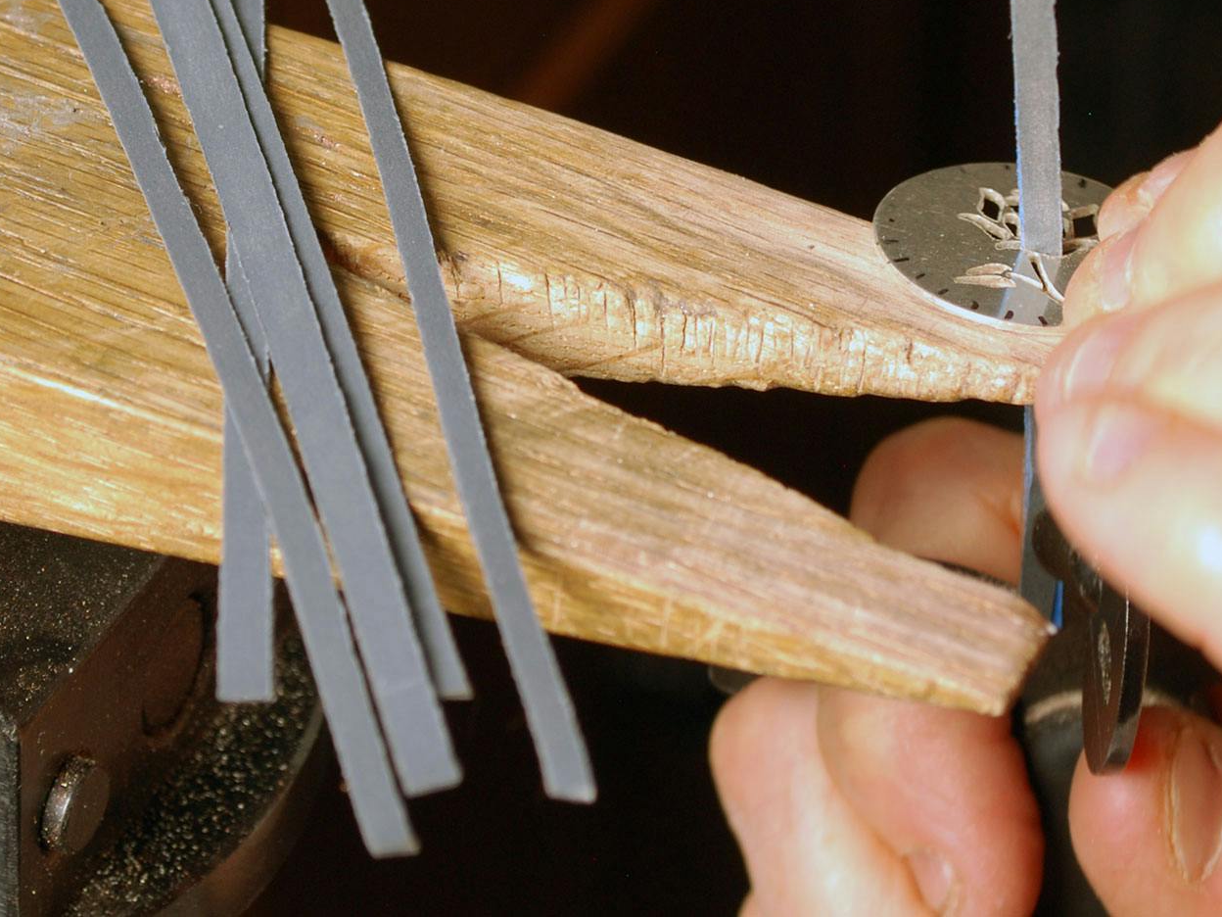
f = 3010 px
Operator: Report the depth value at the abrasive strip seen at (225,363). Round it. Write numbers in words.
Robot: Twenty-six centimetres.
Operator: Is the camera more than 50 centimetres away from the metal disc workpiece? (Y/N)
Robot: N.
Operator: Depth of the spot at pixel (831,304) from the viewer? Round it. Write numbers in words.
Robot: Twenty-eight centimetres.
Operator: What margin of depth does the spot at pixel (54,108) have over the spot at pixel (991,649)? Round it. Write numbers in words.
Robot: Four centimetres.
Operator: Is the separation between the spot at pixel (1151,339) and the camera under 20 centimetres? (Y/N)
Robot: N.
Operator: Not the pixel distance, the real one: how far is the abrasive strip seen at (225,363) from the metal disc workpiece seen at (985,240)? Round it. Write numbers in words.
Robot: Seven centimetres.
